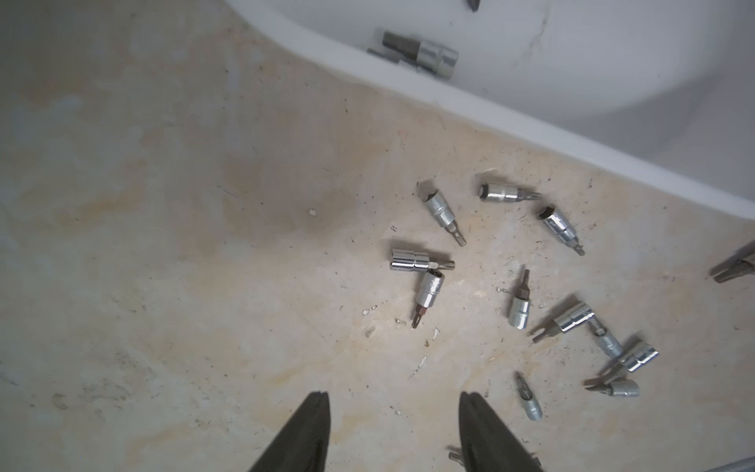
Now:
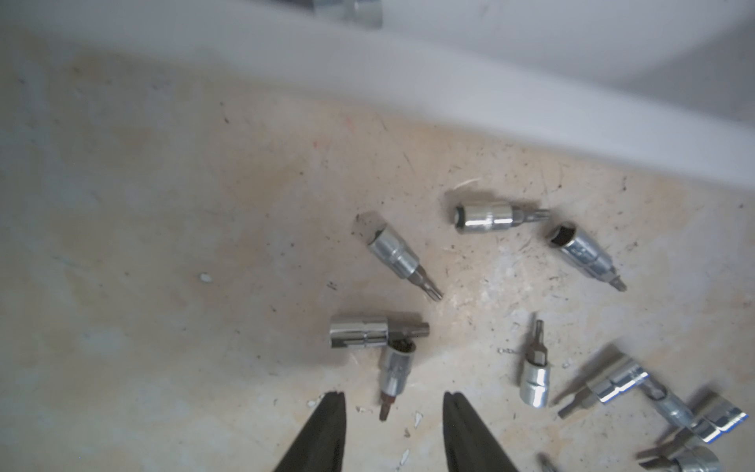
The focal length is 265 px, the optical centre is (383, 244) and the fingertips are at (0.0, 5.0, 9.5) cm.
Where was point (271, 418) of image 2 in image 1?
[336, 319]
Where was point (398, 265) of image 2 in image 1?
[440, 218]
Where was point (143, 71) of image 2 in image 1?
[301, 73]
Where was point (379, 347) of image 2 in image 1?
[420, 273]
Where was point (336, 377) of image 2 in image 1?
[385, 295]
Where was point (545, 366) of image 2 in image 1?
[528, 301]
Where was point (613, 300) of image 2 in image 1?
[577, 262]
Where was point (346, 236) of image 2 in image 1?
[408, 195]
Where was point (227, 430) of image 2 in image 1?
[304, 324]
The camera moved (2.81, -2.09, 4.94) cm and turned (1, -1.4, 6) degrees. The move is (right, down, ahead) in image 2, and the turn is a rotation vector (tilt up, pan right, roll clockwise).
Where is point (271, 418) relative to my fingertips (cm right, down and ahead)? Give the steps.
Match in image 1: (336, 319)
Lens distortion: small
Corrected for the turn = (336, 319) rotated by (-1, 1.4, -6) degrees = (351, 328)
Parallax in y = 328 - 418 = -90 px
Pixels from centre = 328 - 244 = 84 px
Depth = (focal length * move down - pixels from centre * move ahead) / parallax = (265 * (-2.09) - 84 * 4.94) / (-90) = (-553.85 - 414.96) / (-90) = -968.81 / (-90) = 10.8 cm
Right of the camera ≈ -4.6 cm
Down from the camera ≈ 6.6 cm
From the fingertips = (right, down, depth) - fingertips = (-4.6, 6.6, 10.8) - (0.0, 5.0, 9.5) = (-4.6, 1.6, 1.3) cm
Would the fingertips close on that exact spot? no
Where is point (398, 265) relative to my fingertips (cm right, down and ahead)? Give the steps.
Match in image 1: (440, 218)
Lens distortion: small, but non-square pixels can throw off triangulation
Estimated depth ≈ 9.1 cm
Right of the camera = (x - centre x) * depth / focal length = (398 - 383) * 9.1 / 265 = 0.5 cm
Down from the camera = (y - centre y) * depth / focal length = (265 - 244) * 9.1 / 265 = 0.7 cm
From the fingertips = (right, down, depth) - fingertips = (0.5, 0.7, 9.1) - (0.0, 5.0, 9.5) = (0.5, -4.3, -0.4) cm
Would the fingertips close on that exact spot? no
